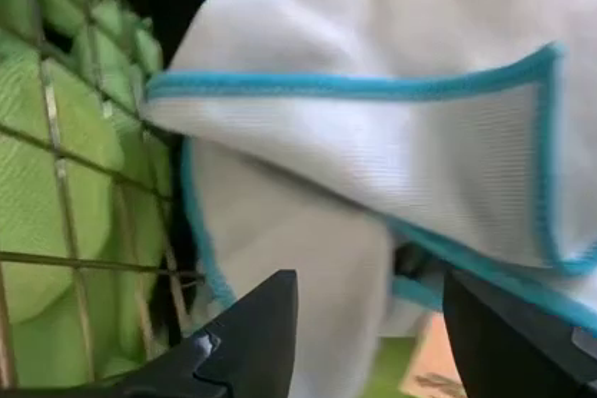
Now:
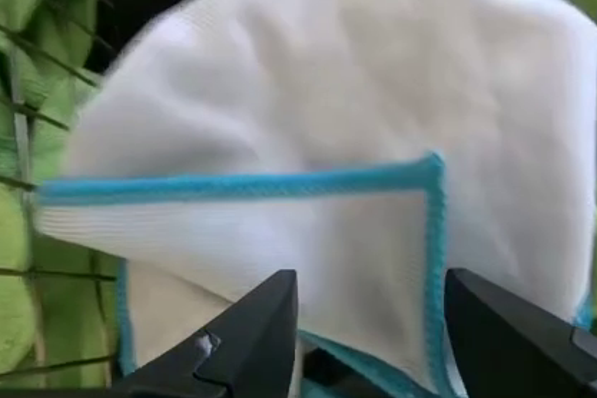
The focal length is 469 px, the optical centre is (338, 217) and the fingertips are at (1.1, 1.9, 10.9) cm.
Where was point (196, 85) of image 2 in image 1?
out of view
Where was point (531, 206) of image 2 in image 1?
out of view
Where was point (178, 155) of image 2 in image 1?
[287, 55]
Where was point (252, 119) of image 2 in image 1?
[355, 29]
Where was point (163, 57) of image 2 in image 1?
out of view
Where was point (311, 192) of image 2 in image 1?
[422, 96]
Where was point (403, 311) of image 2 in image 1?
[498, 207]
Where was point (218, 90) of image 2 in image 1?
[327, 1]
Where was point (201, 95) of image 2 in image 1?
[312, 3]
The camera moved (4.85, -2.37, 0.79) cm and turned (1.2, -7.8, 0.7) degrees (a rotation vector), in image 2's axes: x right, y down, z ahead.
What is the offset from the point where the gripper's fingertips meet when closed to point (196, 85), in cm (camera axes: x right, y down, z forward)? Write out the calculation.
Same point in image 1: out of view, so can't triangulate
Depth by eye: about 12.6 cm
Right of the camera = (x - centre x) * depth / focal length = (196 - 338) * 12.6 / 469 = -3.8 cm
Down from the camera = (y - centre y) * depth / focal length = (85 - 217) * 12.6 / 469 = -3.5 cm
From the fingertips = (right, down, depth) - fingertips = (-3.8, -3.5, 12.6) - (1.1, 1.9, 10.9) = (-4.9, -5.4, 1.7) cm
Between the fingers? no
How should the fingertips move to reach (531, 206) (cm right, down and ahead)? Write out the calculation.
Same point in image 1: out of view, so can't triangulate
Depth by eye: about 11.0 cm
Right of the camera = (x - centre x) * depth / focal length = (531 - 338) * 11.0 / 469 = 4.5 cm
Down from the camera = (y - centre y) * depth / focal length = (206 - 217) * 11.0 / 469 = -0.3 cm
From the fingertips = (right, down, depth) - fingertips = (4.5, -0.3, 11.0) - (1.1, 1.9, 10.9) = (3.4, -2.2, 0.1) cm
Between the fingers? no
